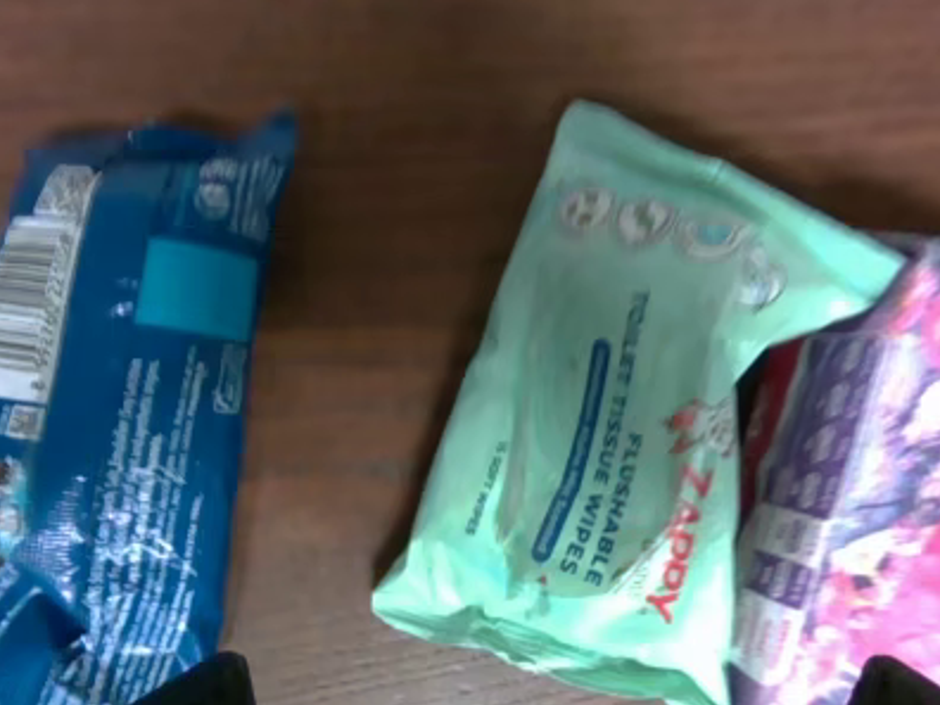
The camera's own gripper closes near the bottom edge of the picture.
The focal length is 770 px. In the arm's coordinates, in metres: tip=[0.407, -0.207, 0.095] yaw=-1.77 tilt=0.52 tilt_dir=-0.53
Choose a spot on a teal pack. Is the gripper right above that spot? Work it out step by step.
Teal pack: pixel (566, 570)
Where the gripper would land: (478, 591)
Gap right in the image ≈ 0.016 m
Gap up in the image ≈ 0.005 m
Image right, in the arm's axes = (cos(yaw), sin(yaw)) = (cos(-1.77), sin(-1.77)) = (-0.198, -0.980)
Image up, in the arm's axes = (-sin(yaw), cos(yaw)) = (0.980, -0.198)
Move = gap right × image right + gap up × image up = 0.016 × (-0.198, -0.980) + 0.005 × (0.980, -0.198) = (0.002, -0.017) m
Goal = tip + move = (0.407, -0.207) + (0.002, -0.017) = (0.409, -0.224) m
Distance to move = √(0.002² + (-0.017)²) = 0.017 m
Lined up (within 0.02 m)? 0.017 < 0.02, so yes
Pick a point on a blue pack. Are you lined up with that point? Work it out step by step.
Blue pack: pixel (105, 357)
Where the gripper would land: (478, 591)
Gap right in the image ≈ -0.072 m
Gap up in the image ≈ 0.047 m
Image right, in the arm's axes = (cos(yaw), sin(yaw)) = (cos(-1.77), sin(-1.77)) = (-0.198, -0.980)
Image up, in the arm's axes = (-sin(yaw), cos(yaw)) = (0.980, -0.198)
Move = gap right × image right + gap up × image up = -0.072 × (-0.198, -0.980) + 0.047 × (0.980, -0.198) = (0.060, 0.061) m
Goal = tip + move = (0.407, -0.207) + (0.060, 0.061) = (0.467, -0.146) m
Distance to move = √(0.060² + 0.061²) = 0.086 m
Lined up (within 0.02 m)? 0.086 ≥ 0.02, so no
